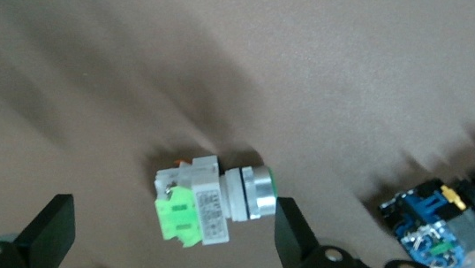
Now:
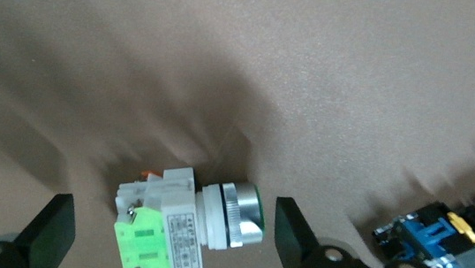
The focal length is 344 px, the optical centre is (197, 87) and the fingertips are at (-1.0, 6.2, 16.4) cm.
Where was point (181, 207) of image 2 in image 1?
[207, 185]
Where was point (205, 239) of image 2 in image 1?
[228, 212]
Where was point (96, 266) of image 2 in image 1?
[142, 236]
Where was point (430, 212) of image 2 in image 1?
[428, 187]
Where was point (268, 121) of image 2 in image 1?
[277, 114]
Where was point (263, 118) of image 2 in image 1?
[273, 112]
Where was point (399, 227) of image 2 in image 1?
[401, 201]
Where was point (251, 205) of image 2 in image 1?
[265, 183]
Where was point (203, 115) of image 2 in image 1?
[222, 111]
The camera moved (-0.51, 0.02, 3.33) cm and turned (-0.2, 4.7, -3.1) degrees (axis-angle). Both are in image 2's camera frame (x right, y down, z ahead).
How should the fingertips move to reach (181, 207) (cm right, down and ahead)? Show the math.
Same point in image 1: (207, 185)
Lens distortion: small
Without the rotation = (207, 185) rotated by (0.2, -4.7, 3.1) degrees = (173, 183)
Shift in y = 183 - 207 = -24 px
Pixels from centre = 183 - 87 = 96 px
Depth = (focal length * move down - pixels from centre * move ahead) / shift = (344 * 0.02 - 96 * 3.33) / (-24) = (6.88 - 319.68) / (-24) = -312.8 / (-24) = 13.0 cm
Right of the camera = (x - centre x) * depth / focal length = (181 - 197) * 13.0 / 344 = -0.6 cm
Down from the camera = (y - centre y) * depth / focal length = (207 - 87) * 13.0 / 344 = 4.5 cm
Offset = (right, down, depth) - fingertips = (-0.6, 4.5, 13.0) - (-1.0, 6.2, 16.4) = (0.4, -1.7, -3.4) cm
If I closed now, would that point be between the fingertips? no
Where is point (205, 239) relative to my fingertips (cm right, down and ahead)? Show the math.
Same point in image 1: (228, 212)
Lens distortion: small
Without the rotation = (228, 212) rotated by (0.2, -4.7, 3.1) degrees = (193, 211)
Shift in y = 211 - 239 = -28 px
Pixels from centre = 211 - 87 = 124 px
Depth = (focal length * move down - pixels from centre * move ahead) / shift = (344 * 0.02 - 124 * 3.33) / (-28) = (6.88 - 412.92) / (-28) = -406.04 / (-28) = 14.5 cm
Right of the camera = (x - centre x) * depth / focal length = (205 - 197) * 14.5 / 344 = 0.3 cm
Down from the camera = (y - centre y) * depth / focal length = (239 - 87) * 14.5 / 344 = 6.4 cm
Offset = (right, down, depth) - fingertips = (0.3, 6.4, 14.5) - (-1.0, 6.2, 16.4) = (1.3, 0.2, -1.9) cm
If I closed now, would that point be between the fingertips? yes
